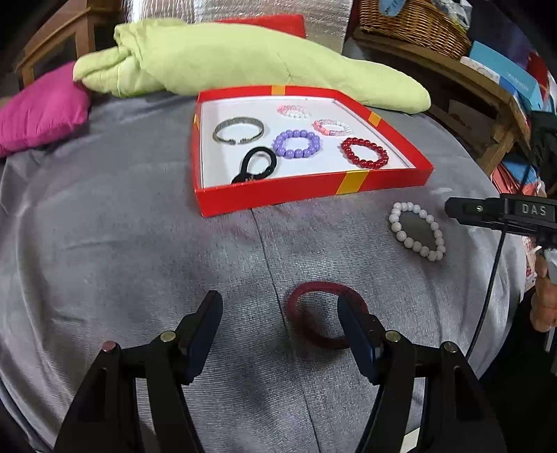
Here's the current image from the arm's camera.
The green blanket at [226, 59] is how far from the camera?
276 mm

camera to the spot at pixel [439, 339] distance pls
123 mm

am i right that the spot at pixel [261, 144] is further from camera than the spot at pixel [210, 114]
No

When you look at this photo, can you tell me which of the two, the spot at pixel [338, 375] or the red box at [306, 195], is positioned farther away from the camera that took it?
The red box at [306, 195]

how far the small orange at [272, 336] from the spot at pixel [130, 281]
I don't see a small orange.

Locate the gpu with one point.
I can't find the gpu in this picture.

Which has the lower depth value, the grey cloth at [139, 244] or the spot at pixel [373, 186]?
The grey cloth at [139, 244]

